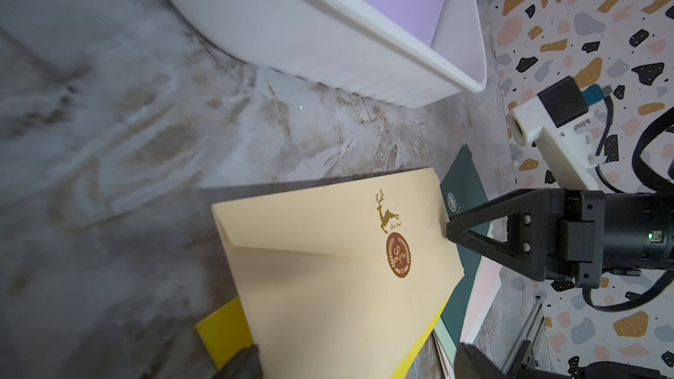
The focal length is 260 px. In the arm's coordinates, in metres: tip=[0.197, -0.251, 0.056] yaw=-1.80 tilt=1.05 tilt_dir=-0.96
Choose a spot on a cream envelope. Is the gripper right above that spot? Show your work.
Cream envelope: pixel (334, 288)
Going straight down, the gripper lands at: (306, 345)
Offset right in the image ≈ 0.017 m
Offset up in the image ≈ 0.023 m
Image right, in the arm's axes = (cos(yaw), sin(yaw)) = (cos(-1.80), sin(-1.80)) = (-0.227, -0.974)
Image up, in the arm's axes = (-sin(yaw), cos(yaw)) = (0.974, -0.227)
Move = offset right × image right + offset up × image up = 0.017 × (-0.227, -0.974) + 0.023 × (0.974, -0.227) = (0.019, -0.022) m
Goal = tip + move = (0.197, -0.251) + (0.019, -0.022) = (0.216, -0.273) m
Length of the move = √(0.019² + (-0.022)²) = 0.029 m
Lined up (within 0.02 m)? 0.029 ≥ 0.02, so no
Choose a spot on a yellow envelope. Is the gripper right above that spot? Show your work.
Yellow envelope: pixel (223, 328)
Going straight down, the gripper lands at: (306, 345)
Offset right in the image ≈ -0.033 m
Offset up in the image ≈ 0.010 m
Image right, in the arm's axes = (cos(yaw), sin(yaw)) = (cos(-1.80), sin(-1.80)) = (-0.227, -0.974)
Image up, in the arm's axes = (-sin(yaw), cos(yaw)) = (0.974, -0.227)
Move = offset right × image right + offset up × image up = -0.033 × (-0.227, -0.974) + 0.010 × (0.974, -0.227) = (0.017, 0.030) m
Goal = tip + move = (0.197, -0.251) + (0.017, 0.030) = (0.214, -0.221) m
Length of the move = √(0.017² + 0.030²) = 0.034 m
Lined up (within 0.02 m)? 0.034 ≥ 0.02, so no
